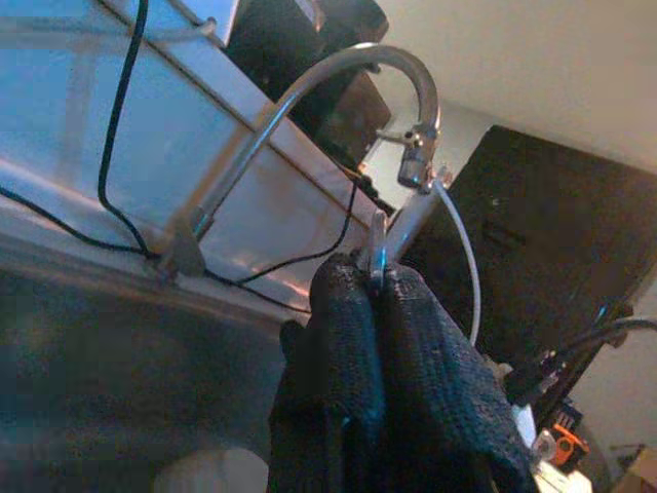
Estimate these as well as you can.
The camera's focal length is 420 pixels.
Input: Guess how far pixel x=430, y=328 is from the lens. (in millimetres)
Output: It's about 69 millimetres away.
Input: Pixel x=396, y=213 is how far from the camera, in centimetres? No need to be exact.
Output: About 72 centimetres.
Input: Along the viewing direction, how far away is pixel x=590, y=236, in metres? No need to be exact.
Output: About 0.54 metres from the camera.
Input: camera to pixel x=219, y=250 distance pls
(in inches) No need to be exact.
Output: About 21 inches.
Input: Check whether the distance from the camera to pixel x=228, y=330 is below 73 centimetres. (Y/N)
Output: Y
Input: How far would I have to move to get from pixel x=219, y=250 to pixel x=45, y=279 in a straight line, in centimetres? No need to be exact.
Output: roughly 24 centimetres
